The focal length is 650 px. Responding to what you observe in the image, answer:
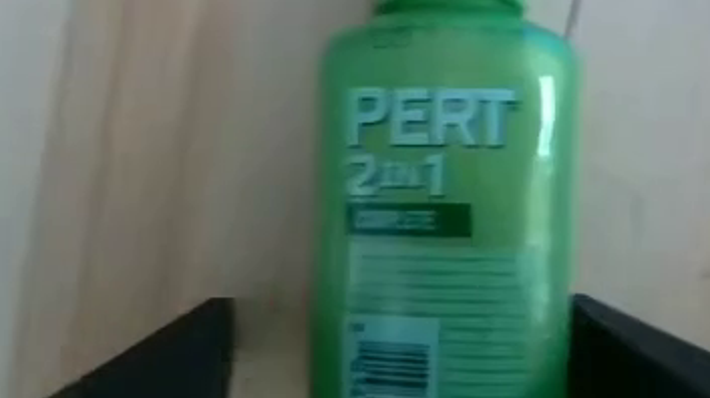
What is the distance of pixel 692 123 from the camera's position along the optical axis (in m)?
0.105

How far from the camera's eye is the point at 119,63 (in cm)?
10.5

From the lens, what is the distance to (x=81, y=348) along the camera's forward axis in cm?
10.4

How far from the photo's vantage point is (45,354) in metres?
0.103

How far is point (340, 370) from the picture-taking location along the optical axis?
0.082m

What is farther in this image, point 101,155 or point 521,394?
point 101,155

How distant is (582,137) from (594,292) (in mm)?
25

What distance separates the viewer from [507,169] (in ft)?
0.260

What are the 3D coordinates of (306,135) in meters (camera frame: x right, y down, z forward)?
(-0.008, -0.010, 0.105)

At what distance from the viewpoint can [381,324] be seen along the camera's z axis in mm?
80

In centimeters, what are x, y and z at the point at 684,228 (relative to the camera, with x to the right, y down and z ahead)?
(5.2, 0.5, 10.4)

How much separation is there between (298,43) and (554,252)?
5.1 centimetres

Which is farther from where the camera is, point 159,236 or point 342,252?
point 159,236

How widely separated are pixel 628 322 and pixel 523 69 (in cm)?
4.2

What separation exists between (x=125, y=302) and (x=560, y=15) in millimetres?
83

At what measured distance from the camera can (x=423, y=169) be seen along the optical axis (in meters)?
0.080

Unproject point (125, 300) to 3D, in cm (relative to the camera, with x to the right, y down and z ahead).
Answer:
(-3.7, 1.6, 10.4)

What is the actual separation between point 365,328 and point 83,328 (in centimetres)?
5.1

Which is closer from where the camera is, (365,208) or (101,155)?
(365,208)

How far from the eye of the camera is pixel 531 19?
0.343ft

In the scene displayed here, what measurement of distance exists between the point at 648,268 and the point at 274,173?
0.061 meters
